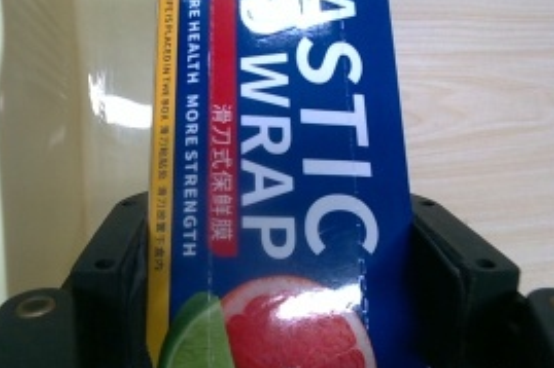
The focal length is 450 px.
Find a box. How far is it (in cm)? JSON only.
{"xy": [281, 319], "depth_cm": 8.2}
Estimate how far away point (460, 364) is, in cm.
7.6
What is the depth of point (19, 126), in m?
0.19
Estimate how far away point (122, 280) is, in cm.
7.2
